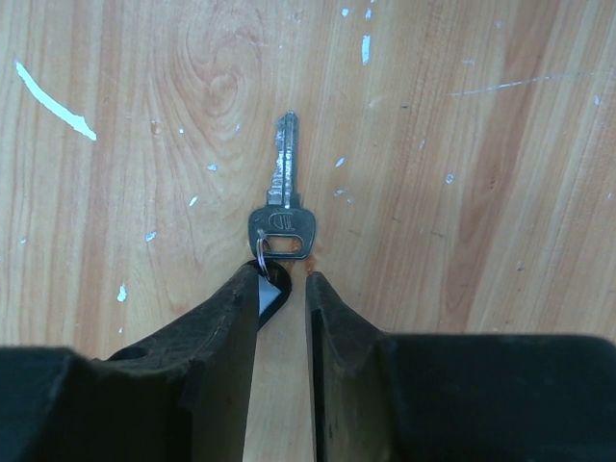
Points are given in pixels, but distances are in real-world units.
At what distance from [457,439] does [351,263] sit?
0.128 m

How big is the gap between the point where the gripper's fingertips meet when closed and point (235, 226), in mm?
25

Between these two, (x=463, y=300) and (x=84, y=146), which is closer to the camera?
(x=84, y=146)

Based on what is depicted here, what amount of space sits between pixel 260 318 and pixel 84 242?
72mm

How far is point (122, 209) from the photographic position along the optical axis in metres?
0.148

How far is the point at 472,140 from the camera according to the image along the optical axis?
14.7 cm

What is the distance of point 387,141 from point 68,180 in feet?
0.375

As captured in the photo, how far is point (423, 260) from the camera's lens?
0.159 m

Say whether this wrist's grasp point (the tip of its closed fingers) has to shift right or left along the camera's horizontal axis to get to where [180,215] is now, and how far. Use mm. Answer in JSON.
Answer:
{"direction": "left", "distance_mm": 37}

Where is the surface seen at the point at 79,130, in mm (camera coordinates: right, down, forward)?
(-79, -35, 140)

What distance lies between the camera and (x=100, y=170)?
0.472ft

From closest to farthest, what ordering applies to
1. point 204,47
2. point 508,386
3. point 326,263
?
point 508,386 < point 204,47 < point 326,263

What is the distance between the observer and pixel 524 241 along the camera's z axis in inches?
6.23

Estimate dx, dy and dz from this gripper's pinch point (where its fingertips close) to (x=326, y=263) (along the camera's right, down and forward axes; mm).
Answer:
(17, -5, 8)

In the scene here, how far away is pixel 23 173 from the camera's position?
143 mm

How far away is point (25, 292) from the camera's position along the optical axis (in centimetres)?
15.4

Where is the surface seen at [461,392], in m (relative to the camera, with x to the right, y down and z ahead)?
(0.012, 0.012, 0.032)

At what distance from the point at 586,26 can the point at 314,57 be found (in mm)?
92

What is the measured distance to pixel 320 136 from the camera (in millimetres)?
145

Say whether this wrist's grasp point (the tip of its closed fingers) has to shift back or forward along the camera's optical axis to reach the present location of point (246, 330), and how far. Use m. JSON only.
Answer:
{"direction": "back", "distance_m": 0.021}

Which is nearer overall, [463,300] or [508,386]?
[508,386]

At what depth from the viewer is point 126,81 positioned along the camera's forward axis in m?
0.137

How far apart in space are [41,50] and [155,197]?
0.060m

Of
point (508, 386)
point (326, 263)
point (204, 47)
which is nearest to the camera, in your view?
point (508, 386)

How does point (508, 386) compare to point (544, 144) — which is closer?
point (508, 386)

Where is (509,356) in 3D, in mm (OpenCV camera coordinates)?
(16, 10, 34)
